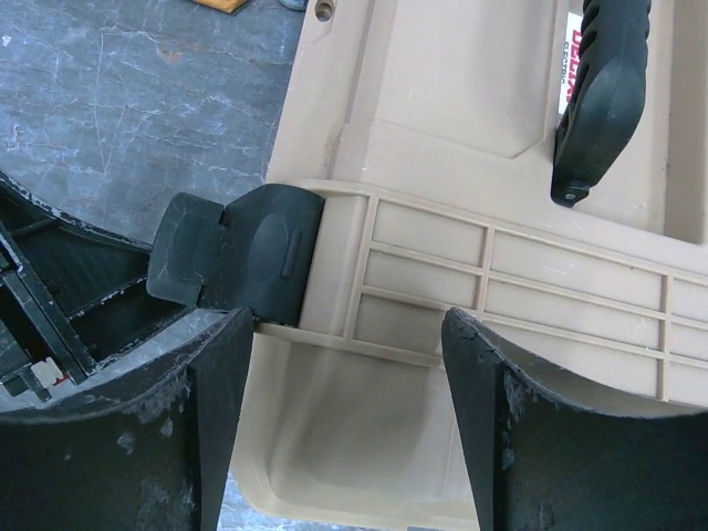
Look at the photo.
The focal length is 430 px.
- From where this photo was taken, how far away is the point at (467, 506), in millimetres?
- About 153 mm
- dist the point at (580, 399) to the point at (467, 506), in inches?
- About 4.0 in
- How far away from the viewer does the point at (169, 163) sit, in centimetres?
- About 36.2 cm
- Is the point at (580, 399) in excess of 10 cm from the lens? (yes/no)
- No
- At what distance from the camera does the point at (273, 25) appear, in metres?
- About 0.402 m
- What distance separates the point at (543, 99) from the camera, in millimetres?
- About 182 mm
